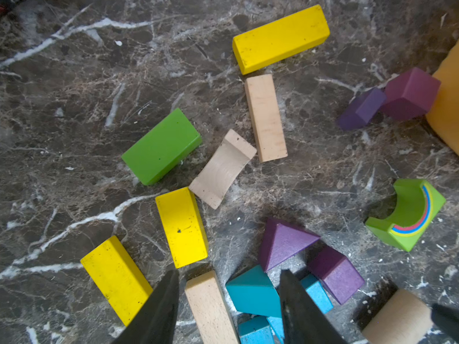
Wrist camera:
Input: If something is placed just left of the teal wedge in the picture, is it on the side of the teal wedge that faces the green block seen at <161, 145>?
Output: yes
Input: Would a sideways shift to the camera's right take the gripper toward or away from the green block seen at <161, 145>?
Output: away from
Input: If the items were numbered upward starting from the bottom of the picture, which of the wooden arch or the short yellow block seen at <182, 228> gets the smaller number?
Output: the short yellow block
Input: Tap the teal wedge on its left side, camera view. Does the teal wedge end up closer or farther, relative to the short yellow block seen at <182, 228>?
Output: farther
